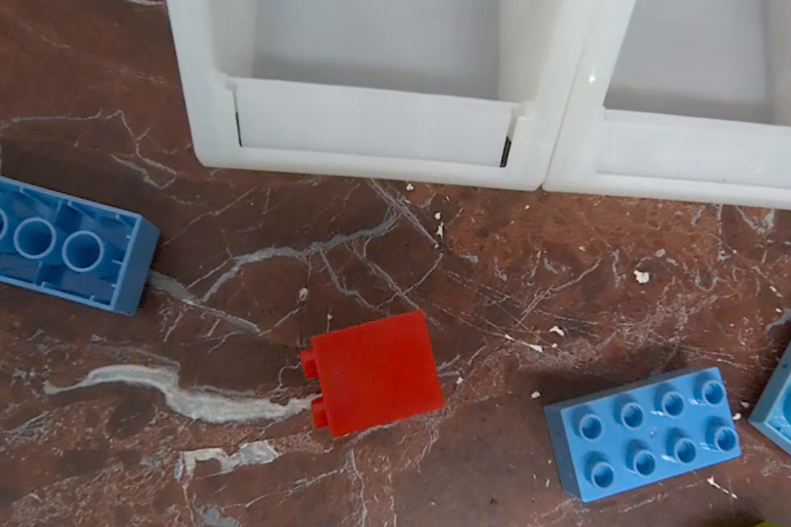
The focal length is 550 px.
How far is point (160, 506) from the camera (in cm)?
19.9
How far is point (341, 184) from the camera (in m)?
0.22
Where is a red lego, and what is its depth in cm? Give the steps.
Pixel: (372, 362)
Edge pixels: (321, 388), (434, 359)
Size in pixels = √((434 - 321)² + (388 - 359)²) = 117 px
Physical size ≈ 3.8 cm
Depth = focal length · physical size / size in pixels = 550 · 3.8 / 117 = 17.9 cm
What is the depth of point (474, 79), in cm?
22.8
